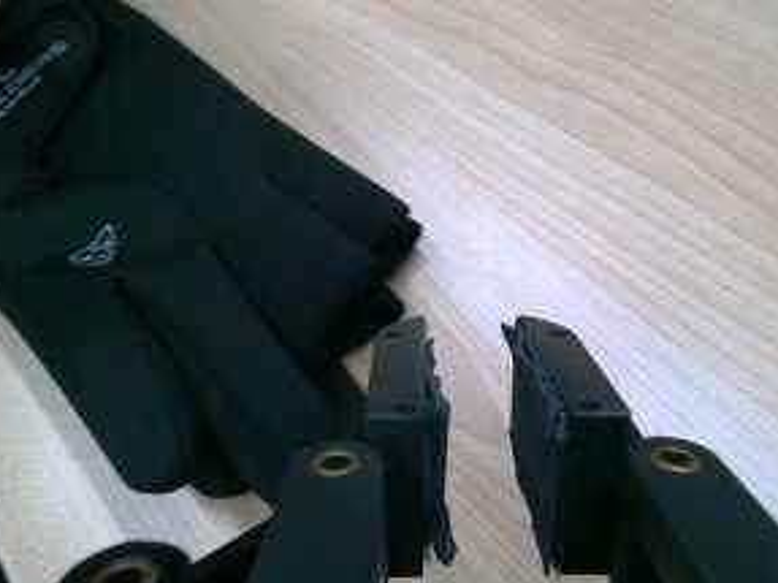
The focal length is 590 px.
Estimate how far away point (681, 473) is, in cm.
6.7
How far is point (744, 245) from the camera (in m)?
0.183
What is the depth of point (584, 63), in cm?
22.8
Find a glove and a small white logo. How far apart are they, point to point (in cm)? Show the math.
Glove: pixel (180, 250), depth ≈ 16.6 cm
Small white logo: pixel (98, 253), depth ≈ 16.7 cm
Offset in the image plane ≈ 2.4 cm
Depth offset = 16.7 - 16.6 = 0.1 cm
Total distance = sqrt(offset in the image plane^2 + depth offset^2) = sqrt(2.4^2 + 0.1^2) = 2.4 cm
